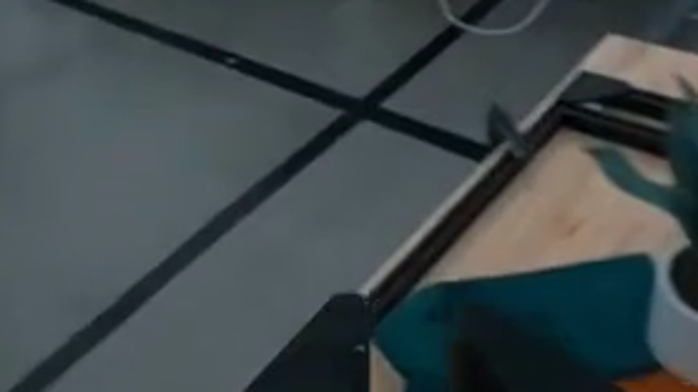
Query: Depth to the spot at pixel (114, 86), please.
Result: About 286.6 centimeters.
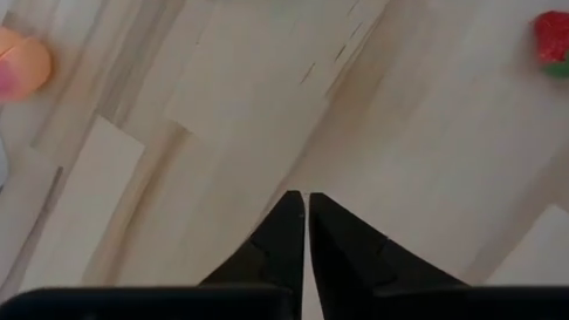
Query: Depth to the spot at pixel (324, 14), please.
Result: About 22.6 centimeters.
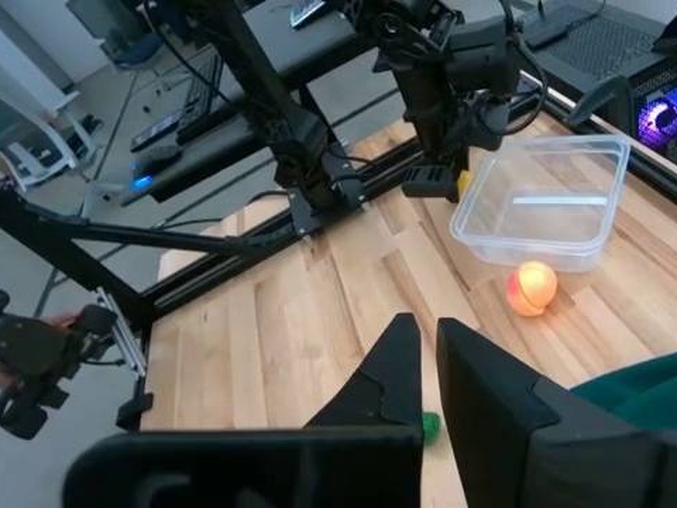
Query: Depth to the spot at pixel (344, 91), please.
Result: About 302.7 centimeters.
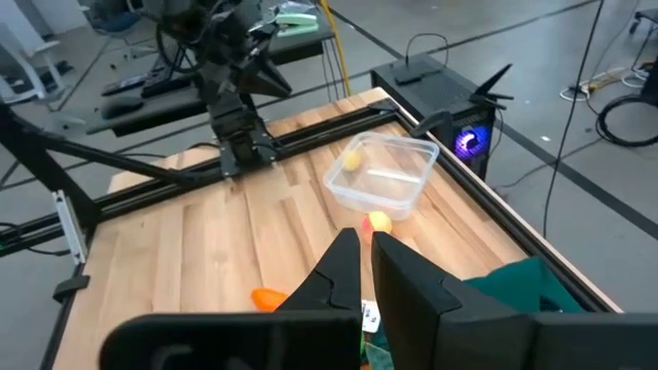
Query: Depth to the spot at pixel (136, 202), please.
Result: About 74.5 centimeters.
